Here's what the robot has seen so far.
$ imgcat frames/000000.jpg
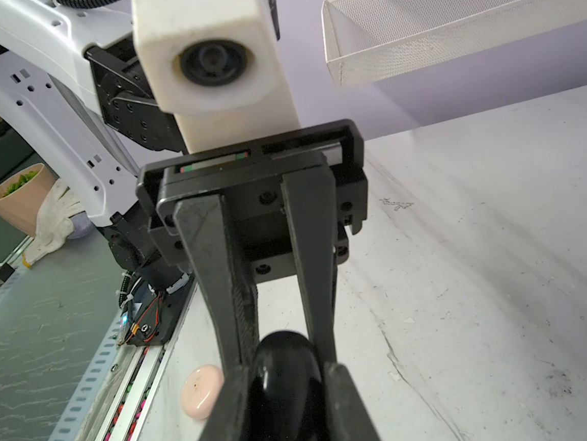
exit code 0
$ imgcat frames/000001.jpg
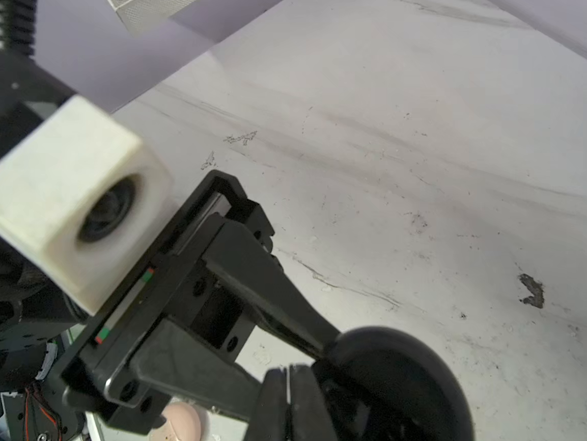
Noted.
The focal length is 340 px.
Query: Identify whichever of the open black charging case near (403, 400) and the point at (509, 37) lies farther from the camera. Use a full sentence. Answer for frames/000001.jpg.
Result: As for the open black charging case near (403, 400) and the point at (509, 37), the farther away is the point at (509, 37).
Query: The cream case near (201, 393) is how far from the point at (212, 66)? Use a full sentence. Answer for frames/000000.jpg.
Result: Going straight from the point at (212, 66) to the cream case near (201, 393) covers 13.7 inches.
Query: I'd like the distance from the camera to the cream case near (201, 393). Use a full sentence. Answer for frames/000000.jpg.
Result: From the lens, the cream case near (201, 393) is about 14.4 inches away.
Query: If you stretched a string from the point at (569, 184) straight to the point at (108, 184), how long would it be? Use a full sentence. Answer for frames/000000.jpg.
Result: The 3D distance between the point at (569, 184) and the point at (108, 184) comes to 21.6 inches.
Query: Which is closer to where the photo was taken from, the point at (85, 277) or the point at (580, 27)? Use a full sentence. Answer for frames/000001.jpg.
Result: Between the point at (85, 277) and the point at (580, 27), the lens is nearest to the point at (85, 277).
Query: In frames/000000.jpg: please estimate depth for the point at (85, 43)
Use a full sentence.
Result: The point at (85, 43) lies at roughly 8.8 inches from the camera.
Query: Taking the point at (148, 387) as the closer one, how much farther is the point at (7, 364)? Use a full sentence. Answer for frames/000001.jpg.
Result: The point at (7, 364) is farther from the camera than the point at (148, 387) by 8.2 inches.
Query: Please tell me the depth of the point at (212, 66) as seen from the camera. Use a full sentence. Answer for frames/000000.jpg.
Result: The distance from the camera to the point at (212, 66) comes out to 3.7 inches.
